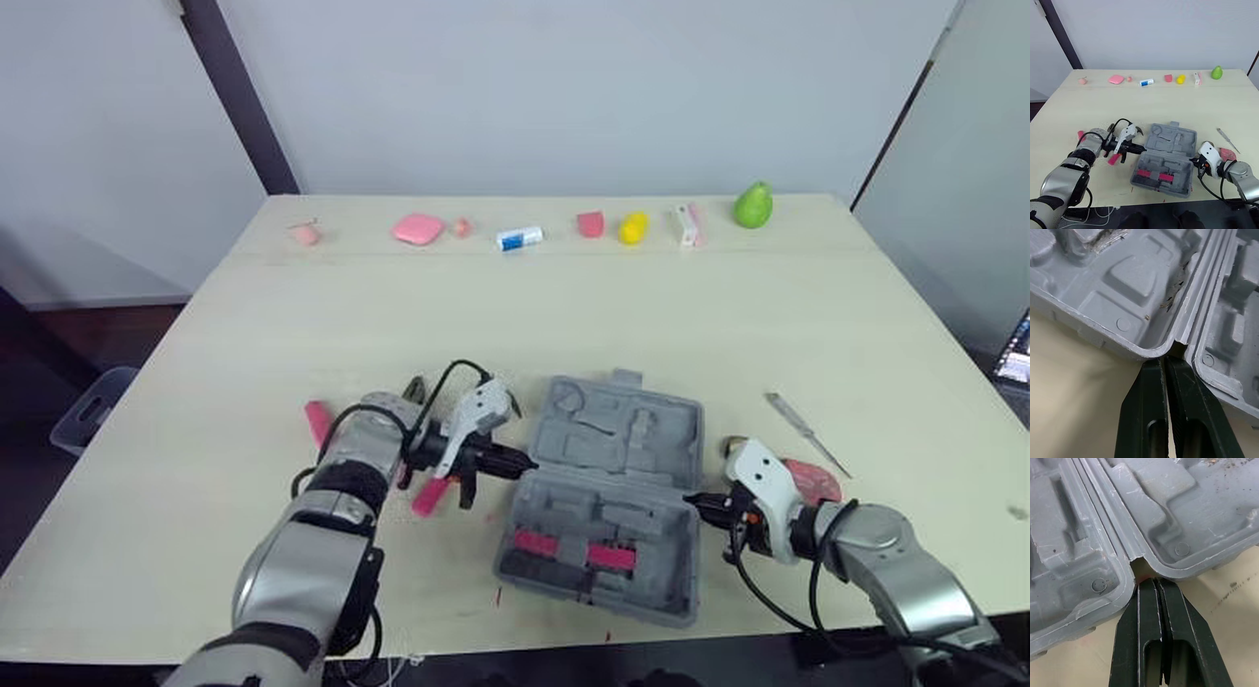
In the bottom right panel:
**Judging from the image, how far is the spot at pixel (1127, 492) from the matching notch at (1137, 564) in metres? Return JSON.**
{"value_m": 0.044}

**Which is the far one, the spot at pixel (1189, 615) or the matching notch at (1137, 564)? Return JSON.**
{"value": "matching notch at (1137, 564)"}

**What depth would a depth sensor at the camera report for the spot at pixel (1170, 673) in metres? Return JSON.**
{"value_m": 0.063}

**Find the real distance, not the image one, between the spot at pixel (1058, 565) and the spot at pixel (1214, 526). Use metres. Return JSON.**
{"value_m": 0.088}

**Depth reading at the spot at pixel (1058, 565) in metres? Return JSON.**
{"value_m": 0.100}

**Find the depth of the spot at pixel (1127, 492). Use metres. Return JSON.**
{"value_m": 0.105}

**Depth of the spot at pixel (1212, 637) from the viewer in metres? Return JSON.**
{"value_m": 0.061}

**the spot at pixel (1097, 499) further than 0.04 metres from cam
Return JSON.**
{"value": true}

